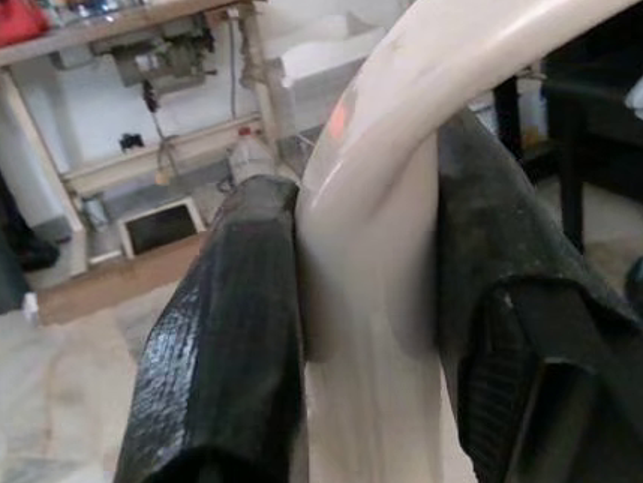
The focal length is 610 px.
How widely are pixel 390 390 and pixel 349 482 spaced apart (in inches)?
0.86

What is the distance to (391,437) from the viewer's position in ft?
0.310

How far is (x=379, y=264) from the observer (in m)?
0.073

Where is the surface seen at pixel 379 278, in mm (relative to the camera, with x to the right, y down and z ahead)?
(7, 4, 74)

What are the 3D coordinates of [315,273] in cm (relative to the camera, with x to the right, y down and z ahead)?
(-0.1, 0.4, 7.7)

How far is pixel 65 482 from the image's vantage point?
1.130 meters

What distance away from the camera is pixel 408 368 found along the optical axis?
8.6cm

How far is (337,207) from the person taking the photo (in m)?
0.069

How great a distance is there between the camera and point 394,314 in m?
0.079

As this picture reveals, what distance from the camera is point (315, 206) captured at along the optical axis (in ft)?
0.238

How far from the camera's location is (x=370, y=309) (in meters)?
0.078

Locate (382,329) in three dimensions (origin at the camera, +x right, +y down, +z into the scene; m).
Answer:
(0.008, 0.011, 0.081)

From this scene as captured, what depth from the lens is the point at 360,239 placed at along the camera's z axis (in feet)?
0.230
